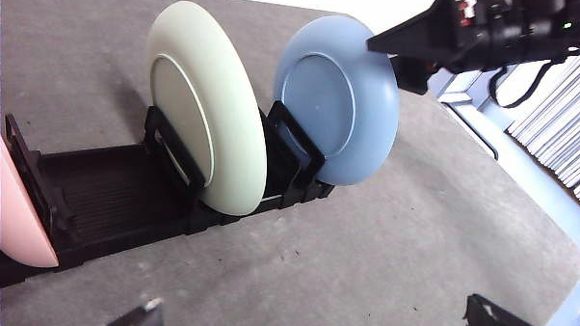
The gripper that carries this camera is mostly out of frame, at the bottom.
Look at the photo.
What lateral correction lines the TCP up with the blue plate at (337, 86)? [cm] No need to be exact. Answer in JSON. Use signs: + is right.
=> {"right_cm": 2}
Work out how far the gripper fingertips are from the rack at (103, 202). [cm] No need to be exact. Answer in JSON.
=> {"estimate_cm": 37}
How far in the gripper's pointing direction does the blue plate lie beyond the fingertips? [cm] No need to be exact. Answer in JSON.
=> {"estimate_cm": 40}
